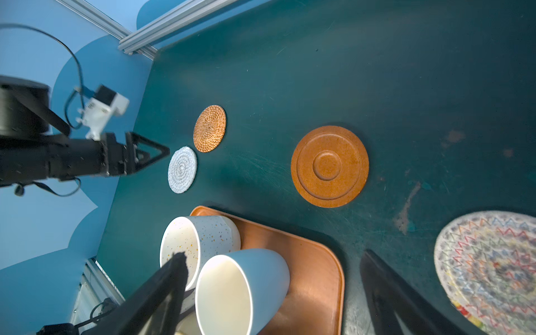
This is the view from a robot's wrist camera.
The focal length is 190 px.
A grasp on the brown wooden coaster @ (330, 157) requires a jaw opening of about 4 inches.
Measured point to point, the brown wooden coaster @ (330, 157) and the pale woven coaster @ (181, 170) are 14 inches apart.
Comparing the brown wooden coaster @ (330, 157) with the rattan coaster @ (209, 130), the nearer to the camera is the brown wooden coaster.
The straight-line distance between the orange-brown tray @ (310, 313) and the rattan coaster @ (209, 130) is 14 inches.
